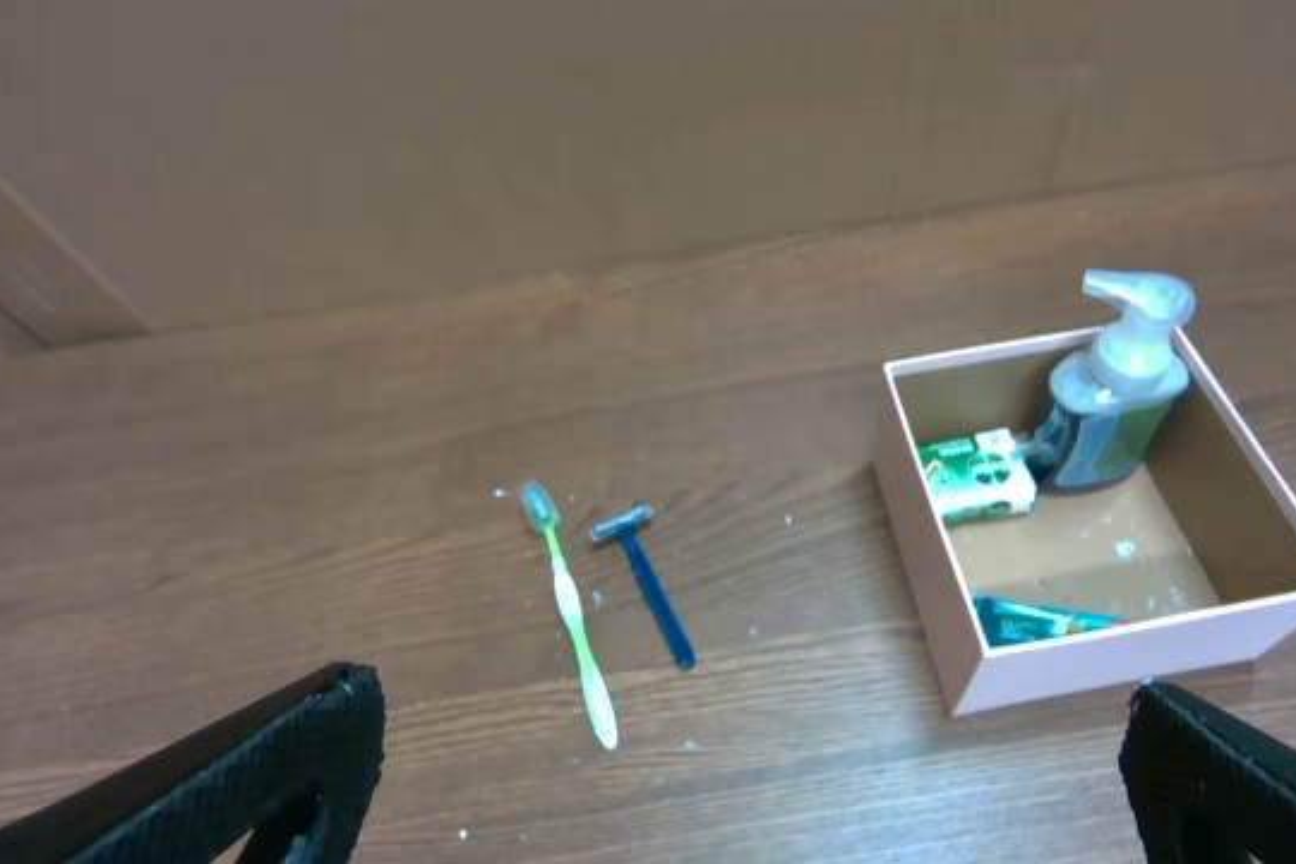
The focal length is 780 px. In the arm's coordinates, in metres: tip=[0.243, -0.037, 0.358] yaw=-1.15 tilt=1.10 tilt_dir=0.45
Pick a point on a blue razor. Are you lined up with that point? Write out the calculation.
Blue razor: at (620, 526)
Where the gripper would land if lowered straight down: below the image
Gap right in the image: about -0.101 m
Gap up in the image: about 0.232 m
Image right, in the arm's axes = (cos(yaw), sin(yaw)) = (cos(-1.15), sin(-1.15)) = (0.408, -0.913)
Image up, in the arm's axes = (-sin(yaw), cos(yaw)) = (0.913, 0.408)
Move = gap right * image right + gap up * image up = -0.101 * (0.408, -0.913) + 0.232 * (0.913, 0.408) = (0.171, 0.187) m
New position = tip + move = (0.243, -0.037) + (0.171, 0.187) = (0.414, 0.150) m
Distance to move = sqrt(0.171^2 + 0.187^2) = 0.253 m
Lined up (within 0.02 m)? 0.253 >= 0.02, so no
